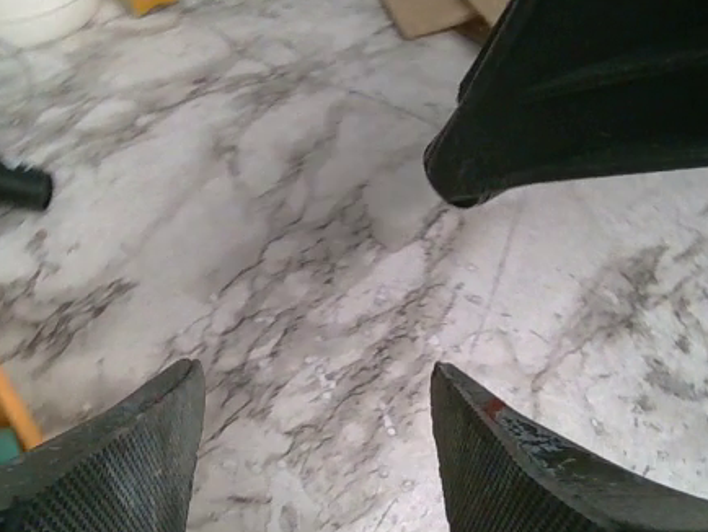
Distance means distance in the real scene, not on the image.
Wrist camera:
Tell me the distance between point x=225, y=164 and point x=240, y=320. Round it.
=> 0.12 m
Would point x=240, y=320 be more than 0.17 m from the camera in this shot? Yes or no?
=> Yes
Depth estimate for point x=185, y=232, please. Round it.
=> 0.37 m
